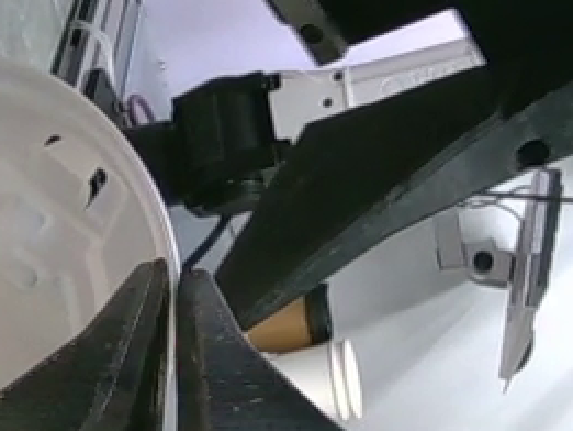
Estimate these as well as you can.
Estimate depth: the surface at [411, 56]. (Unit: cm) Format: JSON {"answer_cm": 56}
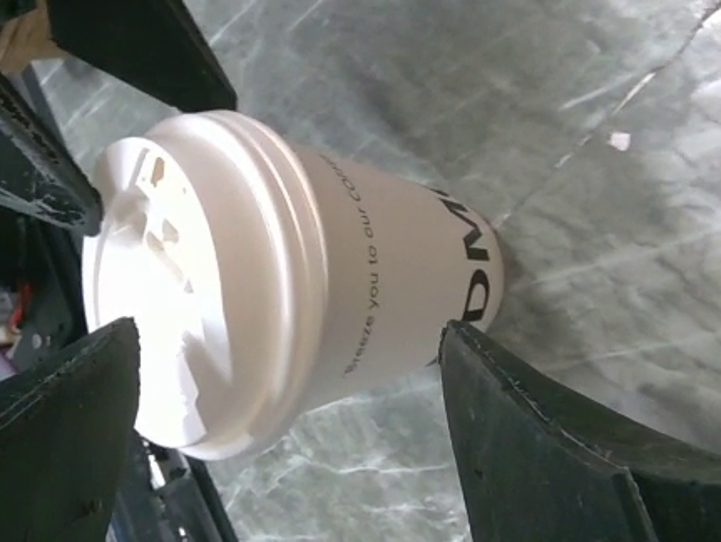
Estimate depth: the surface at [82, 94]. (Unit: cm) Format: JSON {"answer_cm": 43}
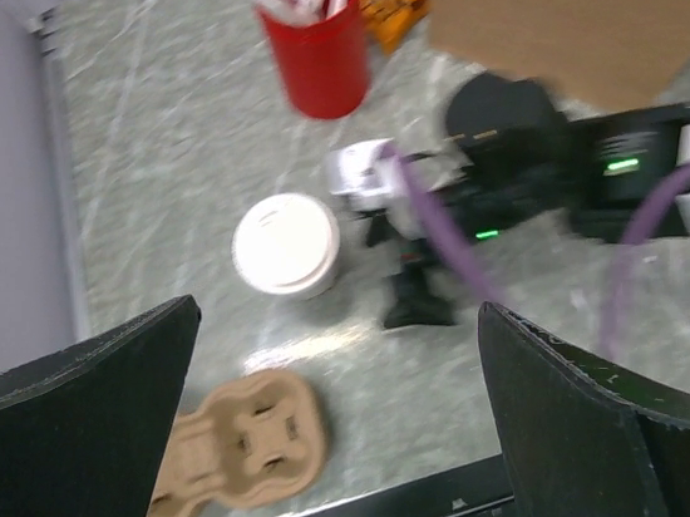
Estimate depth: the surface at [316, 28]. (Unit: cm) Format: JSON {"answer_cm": 44}
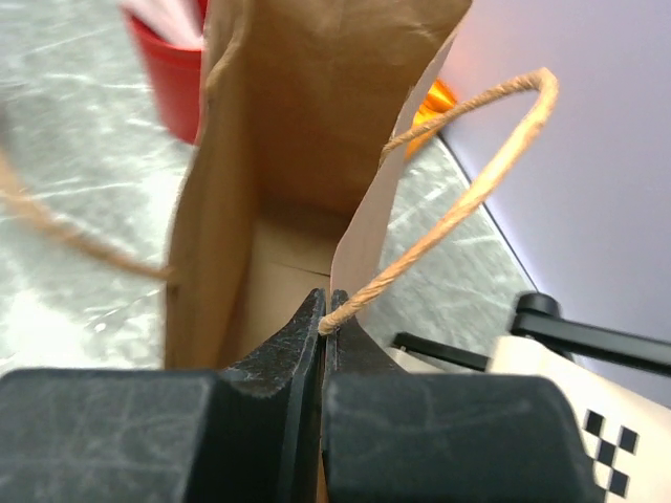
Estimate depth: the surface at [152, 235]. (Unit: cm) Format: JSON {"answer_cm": 43}
